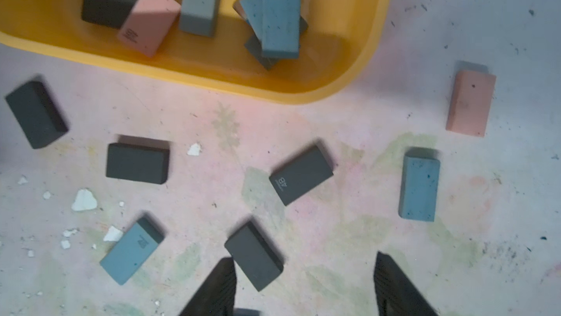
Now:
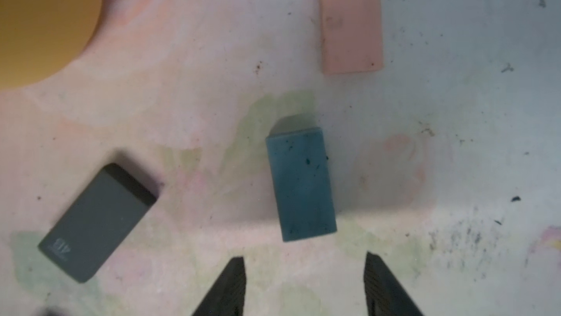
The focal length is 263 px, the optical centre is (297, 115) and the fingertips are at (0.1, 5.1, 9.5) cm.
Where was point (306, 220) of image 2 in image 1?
[418, 209]
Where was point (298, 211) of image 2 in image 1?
[415, 203]
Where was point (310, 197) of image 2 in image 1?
[424, 197]
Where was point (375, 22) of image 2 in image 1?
[486, 111]
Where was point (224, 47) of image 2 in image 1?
[393, 99]
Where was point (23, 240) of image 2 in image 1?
[252, 172]
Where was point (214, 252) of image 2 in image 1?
[354, 213]
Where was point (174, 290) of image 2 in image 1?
[325, 228]
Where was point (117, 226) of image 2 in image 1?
[314, 180]
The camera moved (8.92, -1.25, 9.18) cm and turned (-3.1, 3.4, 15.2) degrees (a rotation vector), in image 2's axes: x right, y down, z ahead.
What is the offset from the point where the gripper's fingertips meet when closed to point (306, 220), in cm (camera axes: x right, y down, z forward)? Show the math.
Same point in image 1: (418, 209)
Lens distortion: small
Corrected for the turn = (418, 209) rotated by (3.1, -3.4, -15.2) degrees = (416, 160)
Parallax in x = 416 - 306 = 110 px
Pixels from centre = 416 - 297 = 119 px
Depth = (focal length * move right - pixels from centre * move ahead) / parallax = (263 * 8.92 - 119 * 9.18) / 110 = (2345.96 - 1092.42) / 110 = 1253.54 / 110 = 11.4 cm
Right of the camera ~ 0.4 cm
Down from the camera ~ 4.2 cm
Offset = (right, down, depth) - fingertips = (0.4, 4.2, 11.4) - (0.1, 5.1, 9.5) = (0.3, -0.9, 1.9) cm
Is that point where the fingertips would close? no
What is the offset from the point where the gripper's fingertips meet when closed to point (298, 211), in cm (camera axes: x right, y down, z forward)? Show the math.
Same point in image 1: (415, 203)
Lens distortion: small
Corrected for the turn = (415, 203) rotated by (3.1, -3.4, -15.2) degrees = (412, 155)
Parallax in x = 412 - 298 = 114 px
Pixels from centre = 412 - 297 = 115 px
Depth = (focal length * move right - pixels from centre * move ahead) / parallax = (263 * 8.92 - 115 * 9.18) / 114 = (2345.96 - 1055.7) / 114 = 1290.26 / 114 = 11.3 cm
Right of the camera ~ 0.1 cm
Down from the camera ~ 3.8 cm
Offset = (right, down, depth) - fingertips = (0.1, 3.8, 11.3) - (0.1, 5.1, 9.5) = (0.0, -1.3, 1.8) cm
Is that point where the fingertips would close? no
